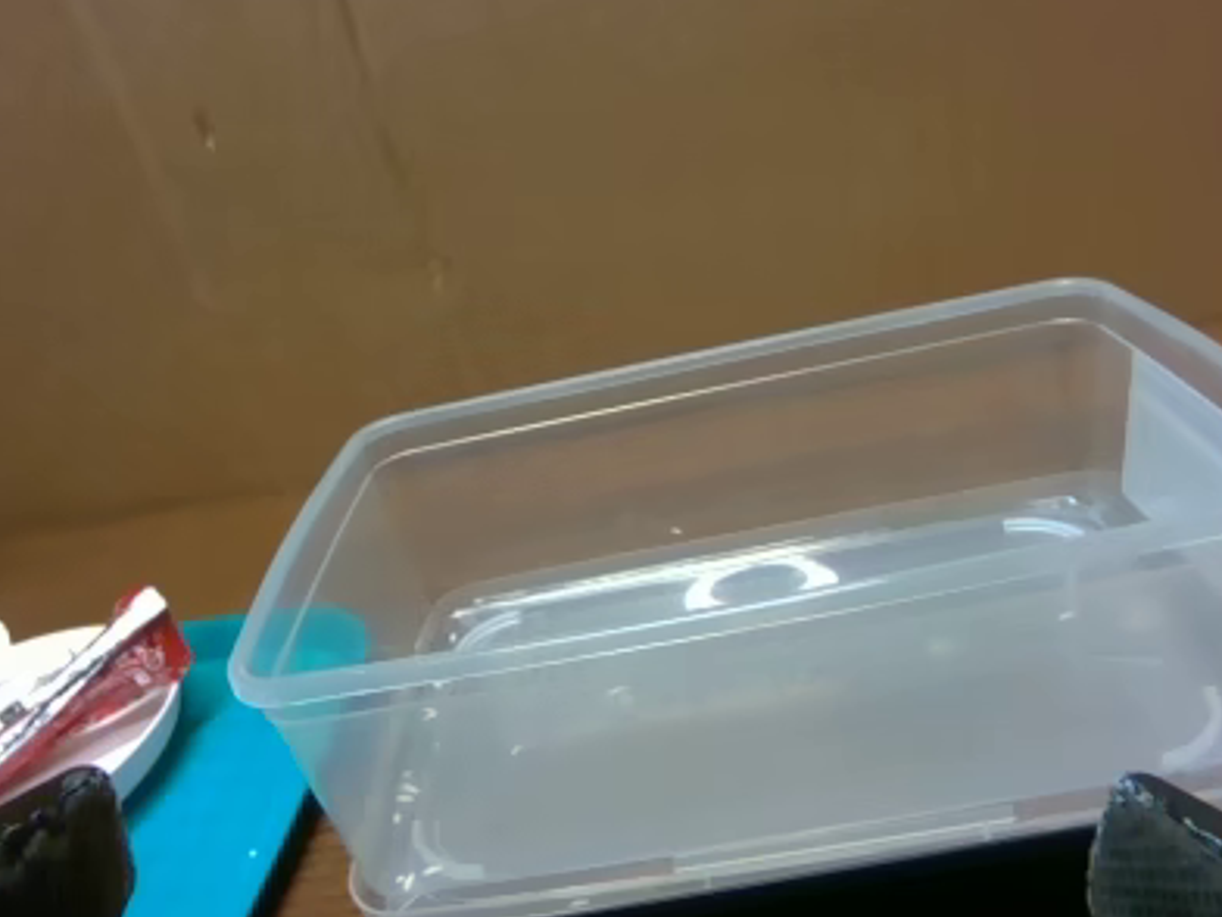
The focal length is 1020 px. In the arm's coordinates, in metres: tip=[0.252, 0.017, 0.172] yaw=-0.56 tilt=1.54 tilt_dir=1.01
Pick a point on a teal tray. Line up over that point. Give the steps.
Teal tray: pixel (216, 806)
Spot straight below the gripper: below the picture
Gap right in the picture ≈ -0.200 m
Gap up in the picture ≈ 0.225 m
Picture right, in the arm's axes = (cos(yaw), sin(yaw)) = (cos(-0.56), sin(-0.56)) = (0.847, -0.531)
Picture up, in the arm's axes = (-sin(yaw), cos(yaw)) = (0.531, 0.847)
Move = gap right × picture right + gap up × picture up = -0.200 × (0.847, -0.531) + 0.225 × (0.531, 0.847) = (-0.050, 0.297) m
Target = tip + move = (0.252, 0.017) + (-0.050, 0.297) = (0.202, 0.314) m
Length of the move = √((-0.050)² + 0.297²) = 0.301 m
Lined up before the move (within 0.02 m)? 0.301 ≥ 0.02, so no
